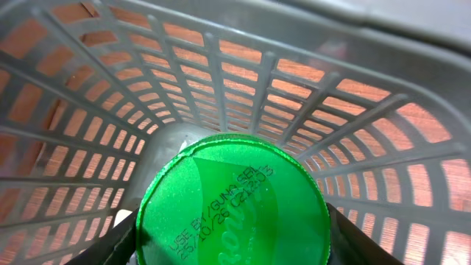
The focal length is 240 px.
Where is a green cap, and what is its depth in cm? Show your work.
Position in the image: (232, 210)
Endpoints: (143, 199), (322, 199)
Span in the image = 322 - 143 = 179 px
True span ≈ 6.3 cm
Distance = focal length * true span / span in the image = 240 * 6.3 / 179 = 8.4 cm
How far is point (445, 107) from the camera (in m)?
0.109
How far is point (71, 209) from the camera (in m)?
0.231
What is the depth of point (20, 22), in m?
0.135
